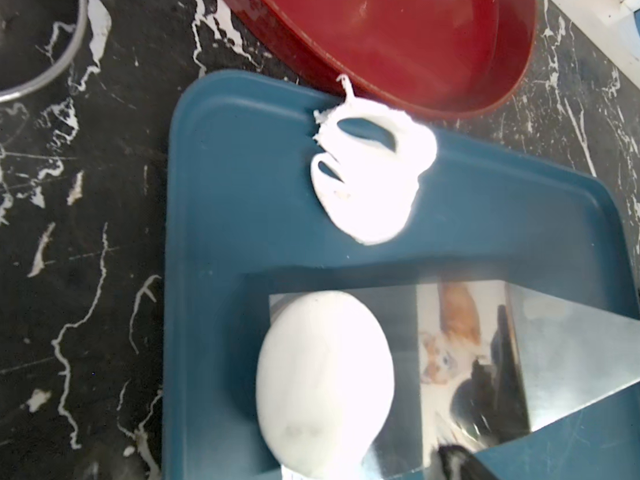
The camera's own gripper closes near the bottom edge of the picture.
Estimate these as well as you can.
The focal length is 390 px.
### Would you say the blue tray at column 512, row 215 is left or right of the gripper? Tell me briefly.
Confirmed: right.

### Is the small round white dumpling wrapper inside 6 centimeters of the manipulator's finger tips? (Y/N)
Y

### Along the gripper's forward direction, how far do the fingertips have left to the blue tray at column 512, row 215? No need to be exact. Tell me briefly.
Estimated 18 centimeters.

